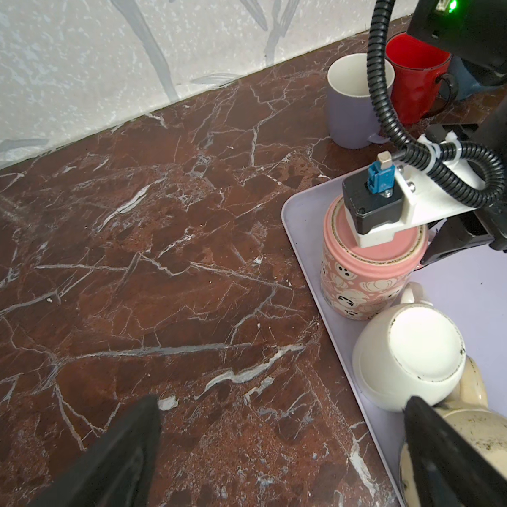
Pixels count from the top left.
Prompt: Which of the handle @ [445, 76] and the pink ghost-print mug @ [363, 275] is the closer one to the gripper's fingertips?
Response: The pink ghost-print mug

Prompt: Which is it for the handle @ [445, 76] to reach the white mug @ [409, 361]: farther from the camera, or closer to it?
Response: Closer

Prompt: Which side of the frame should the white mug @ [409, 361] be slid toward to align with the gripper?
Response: Left

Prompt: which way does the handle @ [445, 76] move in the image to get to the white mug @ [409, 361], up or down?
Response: Down

